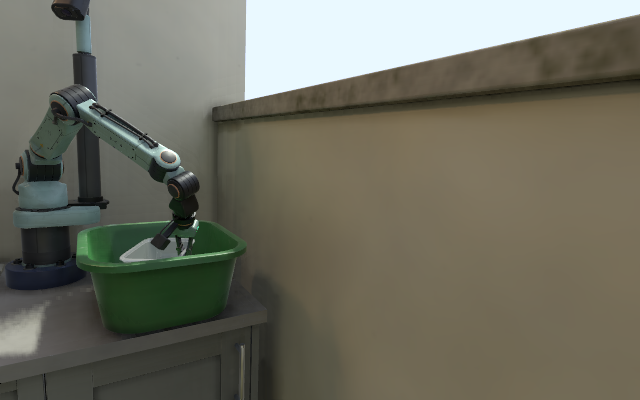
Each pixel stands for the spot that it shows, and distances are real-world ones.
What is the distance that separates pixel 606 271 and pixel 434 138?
250 mm

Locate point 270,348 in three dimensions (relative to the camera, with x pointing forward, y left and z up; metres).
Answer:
(1.014, 0.135, -0.406)

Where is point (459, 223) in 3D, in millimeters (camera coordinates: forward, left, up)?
(484, -182, -31)

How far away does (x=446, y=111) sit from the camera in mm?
495

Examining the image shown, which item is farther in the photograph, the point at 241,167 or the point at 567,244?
the point at 241,167

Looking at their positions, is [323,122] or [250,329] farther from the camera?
[250,329]

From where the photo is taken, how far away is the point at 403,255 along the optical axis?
0.573 m

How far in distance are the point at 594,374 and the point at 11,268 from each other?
113.7 centimetres

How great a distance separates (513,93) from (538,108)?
35 millimetres

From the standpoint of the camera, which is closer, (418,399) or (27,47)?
(418,399)

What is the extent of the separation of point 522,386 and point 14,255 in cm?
129.6

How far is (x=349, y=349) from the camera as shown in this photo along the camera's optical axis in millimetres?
702

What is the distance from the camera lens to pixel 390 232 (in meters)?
0.595

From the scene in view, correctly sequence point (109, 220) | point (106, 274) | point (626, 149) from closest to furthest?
point (626, 149) < point (106, 274) < point (109, 220)

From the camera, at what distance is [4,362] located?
600mm

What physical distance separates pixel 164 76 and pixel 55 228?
582 millimetres

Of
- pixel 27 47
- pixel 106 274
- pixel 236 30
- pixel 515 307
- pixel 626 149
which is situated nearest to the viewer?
pixel 626 149

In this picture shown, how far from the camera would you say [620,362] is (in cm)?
34.2

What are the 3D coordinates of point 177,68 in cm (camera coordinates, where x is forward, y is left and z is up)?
(123.6, 47.5, 43.8)

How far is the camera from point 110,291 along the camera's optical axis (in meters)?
0.670

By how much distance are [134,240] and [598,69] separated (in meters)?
0.978

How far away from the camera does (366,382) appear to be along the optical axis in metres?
0.662

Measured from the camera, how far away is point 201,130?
1.306 metres
